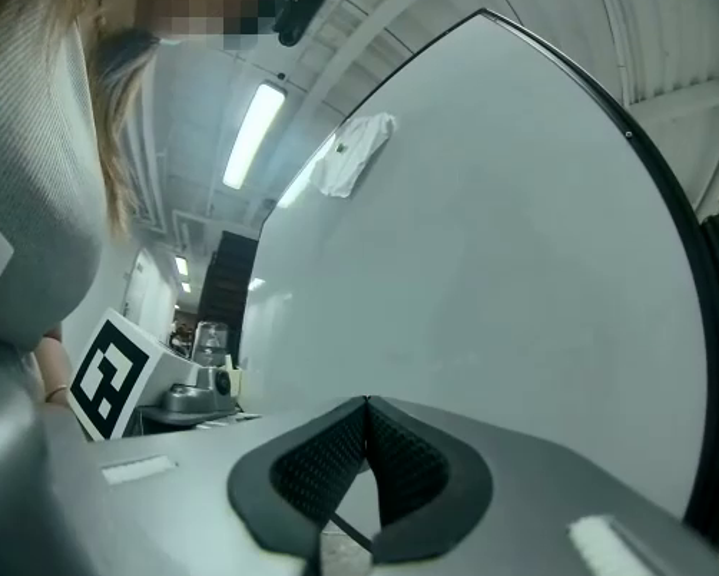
[INFO] white scrap position in the image: (353, 155)
[INFO] range to the point at (363, 251): 11.8 in
